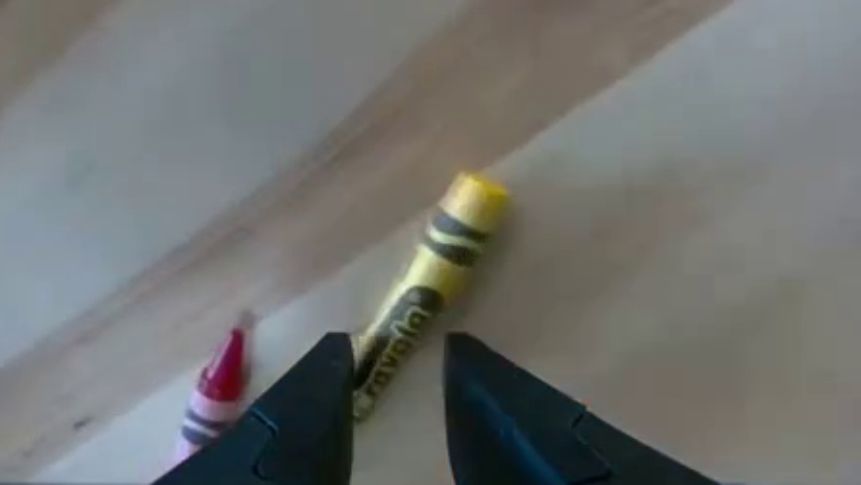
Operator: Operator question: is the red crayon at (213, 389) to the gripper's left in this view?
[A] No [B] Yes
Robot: [B] Yes
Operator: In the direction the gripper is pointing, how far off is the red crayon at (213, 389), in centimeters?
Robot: 0.6 centimeters
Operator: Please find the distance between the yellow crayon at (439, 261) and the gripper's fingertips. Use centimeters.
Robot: 2.0 centimeters
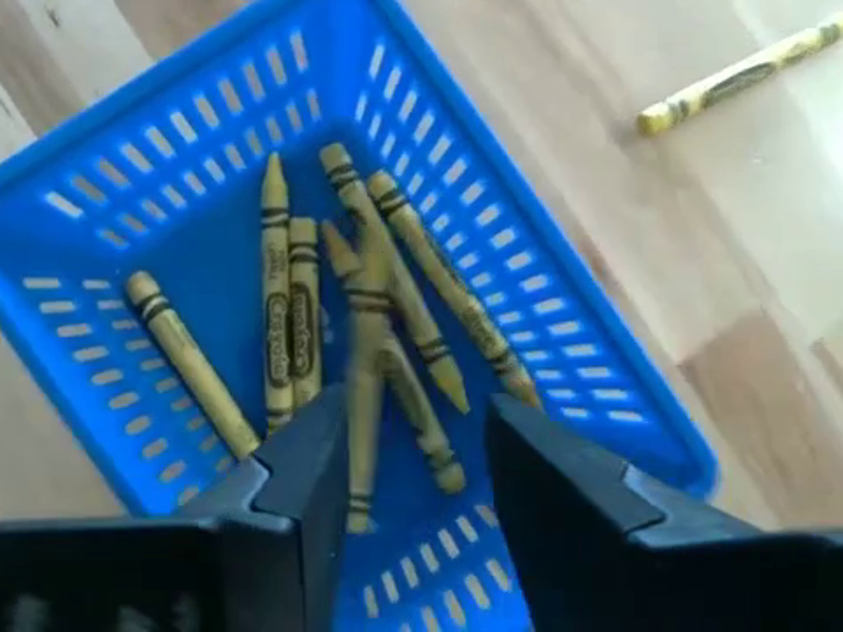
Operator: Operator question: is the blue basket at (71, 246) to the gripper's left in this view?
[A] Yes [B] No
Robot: [A] Yes
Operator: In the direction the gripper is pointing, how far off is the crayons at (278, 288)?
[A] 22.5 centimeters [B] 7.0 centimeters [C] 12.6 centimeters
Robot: [B] 7.0 centimeters
